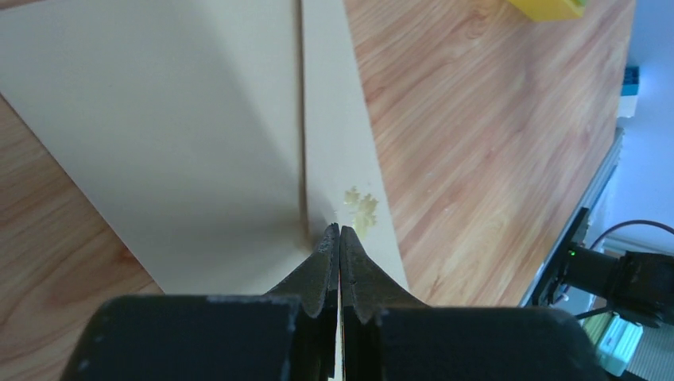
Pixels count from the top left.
please estimate depth for the envelope at [199, 119]
(Unit: centimeters) -> That's 11.2 cm.
does the spot at [253, 76] sit further than 7 cm away from the lens
True or false? -> true
How much distance separates the camera from the spot at [554, 255], in centimeters? -> About 49.6 cm from the camera.
As seen in the photo, which lies farther from the camera: the spot at [461, 70] or the spot at [431, 298]? -> The spot at [431, 298] lies farther out.
Between the spot at [462, 215] and the spot at [218, 315], which is nearer the lens? -> It looks like the spot at [218, 315] is nearer.
What's the camera's distance to the spot at [131, 54], in centimeters? -> Close to 9.5 cm.
